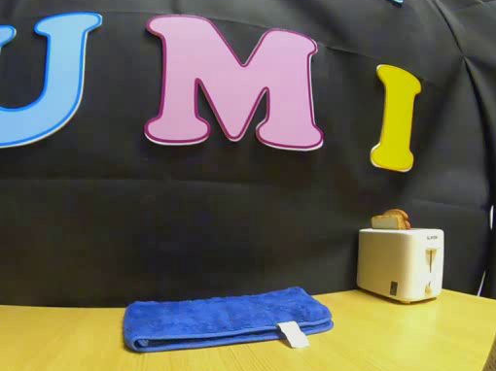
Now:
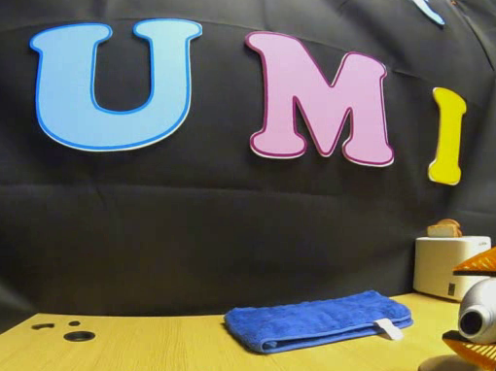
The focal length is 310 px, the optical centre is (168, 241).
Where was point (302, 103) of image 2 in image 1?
[207, 85]
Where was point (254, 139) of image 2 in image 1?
[149, 126]
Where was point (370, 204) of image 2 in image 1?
[294, 192]
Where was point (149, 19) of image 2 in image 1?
[52, 16]
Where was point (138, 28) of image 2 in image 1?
[39, 26]
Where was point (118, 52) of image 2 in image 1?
[19, 51]
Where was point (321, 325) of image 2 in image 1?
[210, 325]
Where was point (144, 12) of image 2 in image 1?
[49, 9]
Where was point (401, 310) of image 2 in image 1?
[318, 311]
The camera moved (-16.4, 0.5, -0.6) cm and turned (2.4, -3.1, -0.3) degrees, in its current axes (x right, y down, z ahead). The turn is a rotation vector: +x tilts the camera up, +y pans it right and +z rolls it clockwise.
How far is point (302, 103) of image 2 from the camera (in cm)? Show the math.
In image 1: (207, 85)
Lens distortion: too large to triangulate
Estimated depth ≈ 52.5 cm
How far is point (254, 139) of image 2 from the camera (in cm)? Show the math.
In image 1: (149, 126)
Lens distortion: too large to triangulate
Estimated depth ≈ 54.3 cm
